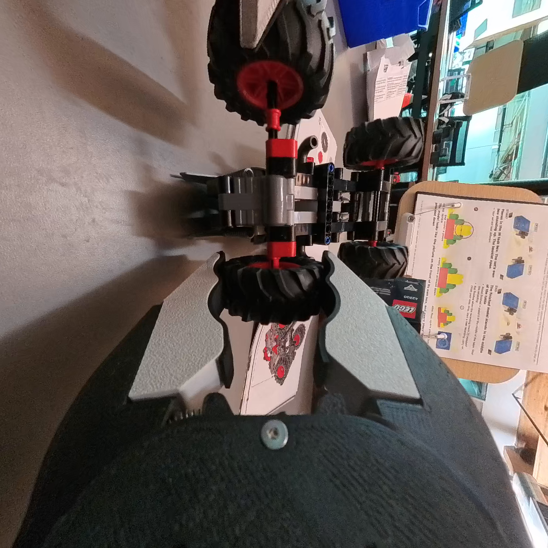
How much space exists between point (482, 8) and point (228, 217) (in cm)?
738.6

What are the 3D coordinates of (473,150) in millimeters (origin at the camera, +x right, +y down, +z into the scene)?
(4305, -2664, 4950)

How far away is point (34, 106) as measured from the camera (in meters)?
0.094

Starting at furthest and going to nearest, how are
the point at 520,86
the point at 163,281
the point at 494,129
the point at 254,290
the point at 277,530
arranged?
the point at 494,129, the point at 520,86, the point at 163,281, the point at 254,290, the point at 277,530

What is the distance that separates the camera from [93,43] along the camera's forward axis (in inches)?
4.20

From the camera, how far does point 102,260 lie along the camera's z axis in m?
0.119

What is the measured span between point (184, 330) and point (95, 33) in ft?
0.471

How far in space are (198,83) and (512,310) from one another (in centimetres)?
55.4

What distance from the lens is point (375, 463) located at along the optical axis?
45 millimetres

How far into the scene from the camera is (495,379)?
0.400 metres

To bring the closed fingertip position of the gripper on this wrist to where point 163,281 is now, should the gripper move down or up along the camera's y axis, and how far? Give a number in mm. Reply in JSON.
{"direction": "down", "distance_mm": 19}

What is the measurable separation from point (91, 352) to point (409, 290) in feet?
1.226

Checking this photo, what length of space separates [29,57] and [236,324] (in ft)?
0.622

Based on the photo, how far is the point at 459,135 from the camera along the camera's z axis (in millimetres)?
1977

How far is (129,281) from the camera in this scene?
0.131m

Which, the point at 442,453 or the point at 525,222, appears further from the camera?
the point at 525,222

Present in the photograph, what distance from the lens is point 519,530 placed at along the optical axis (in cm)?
4.1

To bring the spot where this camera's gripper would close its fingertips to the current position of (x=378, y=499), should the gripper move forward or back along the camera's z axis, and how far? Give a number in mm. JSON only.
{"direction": "back", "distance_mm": 112}

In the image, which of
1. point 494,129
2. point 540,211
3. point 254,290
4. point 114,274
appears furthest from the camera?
point 494,129

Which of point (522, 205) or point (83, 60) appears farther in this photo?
point (522, 205)

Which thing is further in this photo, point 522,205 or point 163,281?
point 522,205

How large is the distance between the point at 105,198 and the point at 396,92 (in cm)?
52.8

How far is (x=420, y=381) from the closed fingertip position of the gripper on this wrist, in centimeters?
10.7

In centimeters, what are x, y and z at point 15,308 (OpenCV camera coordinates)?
(-10.7, 1.4, 9.6)

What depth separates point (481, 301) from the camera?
0.401 m

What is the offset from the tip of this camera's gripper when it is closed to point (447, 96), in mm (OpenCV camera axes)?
(1287, -1296, 1548)

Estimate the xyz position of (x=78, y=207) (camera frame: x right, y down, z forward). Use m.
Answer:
(-0.092, -0.031, 0.109)
